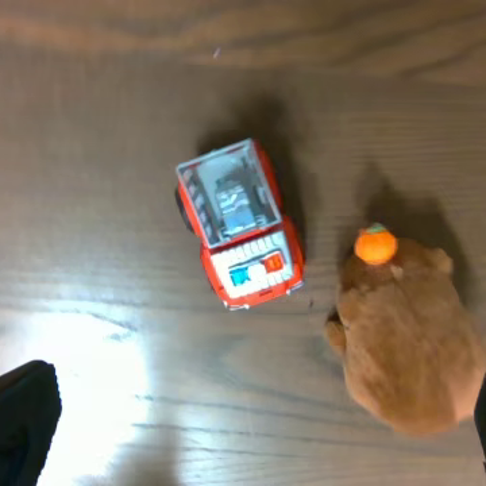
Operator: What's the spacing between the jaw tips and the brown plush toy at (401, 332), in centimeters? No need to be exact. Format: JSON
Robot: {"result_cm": 16}
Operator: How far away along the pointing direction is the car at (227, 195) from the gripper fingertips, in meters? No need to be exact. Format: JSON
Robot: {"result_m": 0.13}
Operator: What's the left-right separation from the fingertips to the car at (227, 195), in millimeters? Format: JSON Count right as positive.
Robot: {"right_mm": -17}
